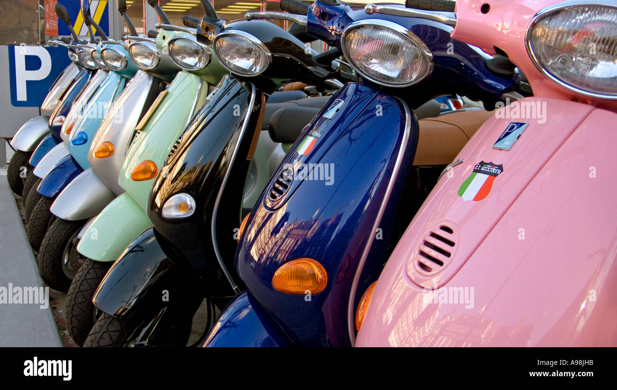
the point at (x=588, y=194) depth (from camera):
1.78 m.
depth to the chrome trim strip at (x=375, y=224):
2.15 m.
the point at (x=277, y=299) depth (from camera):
2.18 m.
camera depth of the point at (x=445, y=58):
2.18 m.
